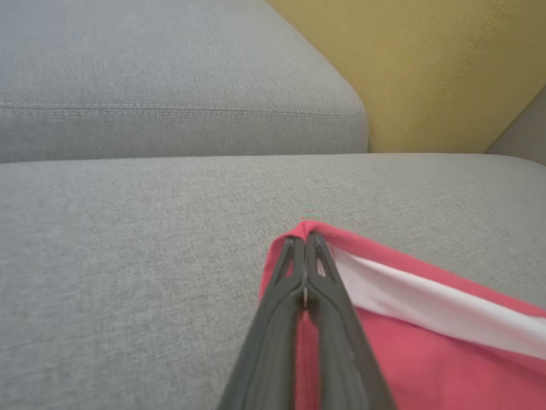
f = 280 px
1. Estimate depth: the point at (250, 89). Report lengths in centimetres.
37 centimetres
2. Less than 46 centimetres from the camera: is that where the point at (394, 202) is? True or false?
true
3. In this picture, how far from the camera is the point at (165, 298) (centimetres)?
13 centimetres
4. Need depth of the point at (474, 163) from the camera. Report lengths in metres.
0.35 metres
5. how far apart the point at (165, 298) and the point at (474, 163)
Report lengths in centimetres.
40 centimetres
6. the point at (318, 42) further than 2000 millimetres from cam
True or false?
false
